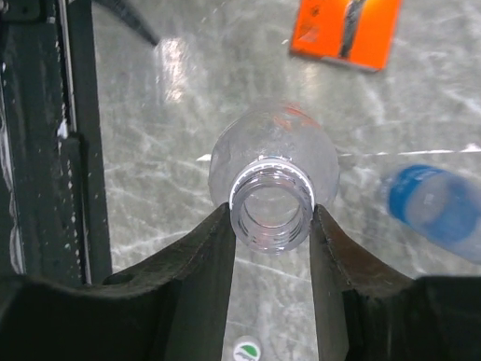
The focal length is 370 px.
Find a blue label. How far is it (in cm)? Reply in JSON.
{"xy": [411, 177], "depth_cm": 33.8}
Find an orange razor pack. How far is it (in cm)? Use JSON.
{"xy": [350, 1], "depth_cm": 37.2}
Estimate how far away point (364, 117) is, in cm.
40.9
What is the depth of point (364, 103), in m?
0.407
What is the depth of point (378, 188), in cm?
41.8
